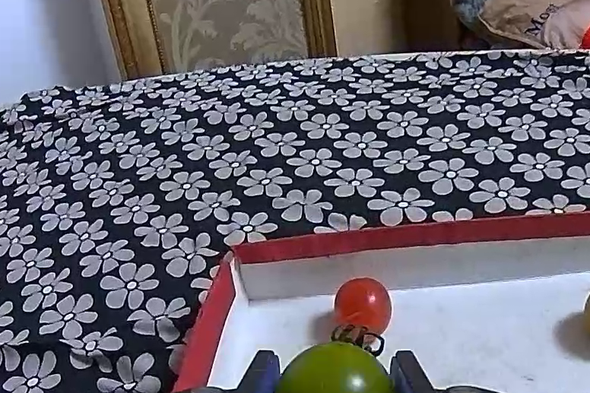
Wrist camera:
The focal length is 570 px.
[request] When the red-rimmed white tray @ column 490, row 297 is dragged toward the photo's centre, which side of it trails, right or left?
[reply] Right
[request] A vertical line starts at the photo's centre and slides sideways. To cross the red-rimmed white tray @ column 490, row 297 before reaching a side edge, which way should it slide, right or left?
[reply] Right
